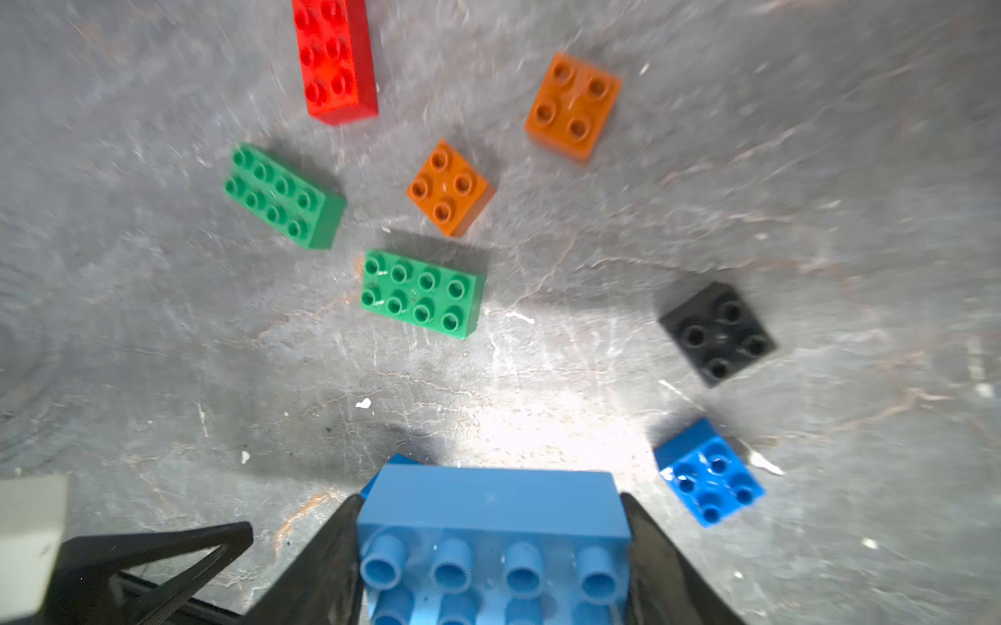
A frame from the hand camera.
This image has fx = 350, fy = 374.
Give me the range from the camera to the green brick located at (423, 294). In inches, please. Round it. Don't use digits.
Seven inches
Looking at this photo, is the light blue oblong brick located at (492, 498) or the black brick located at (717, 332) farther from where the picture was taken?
The black brick
